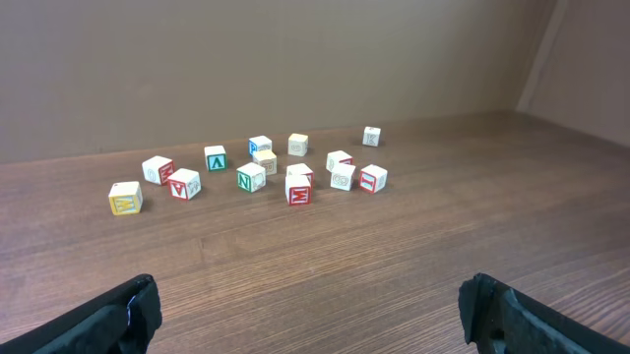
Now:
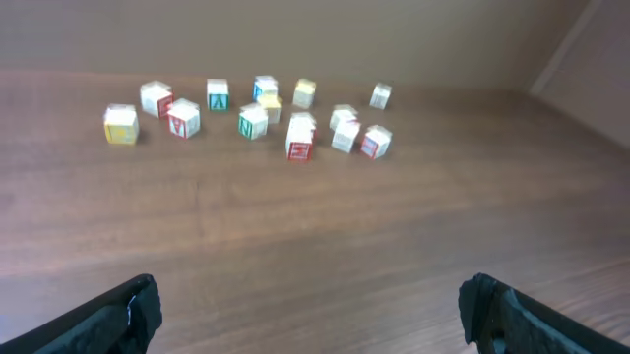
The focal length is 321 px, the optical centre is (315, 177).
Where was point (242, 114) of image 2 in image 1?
[240, 169]
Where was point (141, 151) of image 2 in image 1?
[145, 218]
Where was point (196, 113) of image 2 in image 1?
[196, 175]
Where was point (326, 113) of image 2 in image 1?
[321, 157]
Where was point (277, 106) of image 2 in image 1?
[272, 157]
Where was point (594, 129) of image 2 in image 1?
[588, 133]
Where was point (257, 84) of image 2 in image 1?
[251, 140]
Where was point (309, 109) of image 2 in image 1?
[304, 156]
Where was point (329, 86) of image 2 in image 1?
[322, 133]
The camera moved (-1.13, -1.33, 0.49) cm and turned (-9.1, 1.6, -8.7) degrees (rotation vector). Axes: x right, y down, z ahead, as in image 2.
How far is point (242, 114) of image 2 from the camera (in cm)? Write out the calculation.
Match in image 1: (240, 169)
Lens distortion: small
Corrected for the turn = (240, 169) rotated by (9.1, -1.6, 8.7) degrees = (235, 105)
Parallax in y = 105 - 114 = -9 px, too small to triangulate
Depth ≈ 44.1 cm
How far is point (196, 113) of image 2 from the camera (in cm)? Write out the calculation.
Match in image 1: (196, 175)
Lens distortion: small
Corrected for the turn = (196, 175) rotated by (9.1, -1.6, 8.7) degrees = (189, 104)
Parallax in y = 104 - 113 = -9 px, too small to triangulate
Depth ≈ 42.1 cm
